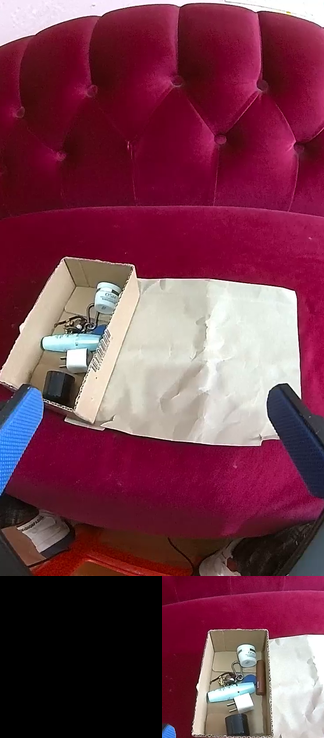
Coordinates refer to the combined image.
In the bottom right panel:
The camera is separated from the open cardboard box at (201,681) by 28 centimeters.
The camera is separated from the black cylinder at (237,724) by 27 centimeters.
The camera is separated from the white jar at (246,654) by 34 centimeters.
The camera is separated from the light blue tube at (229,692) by 31 centimeters.
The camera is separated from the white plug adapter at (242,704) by 29 centimeters.
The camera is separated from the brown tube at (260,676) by 33 centimeters.
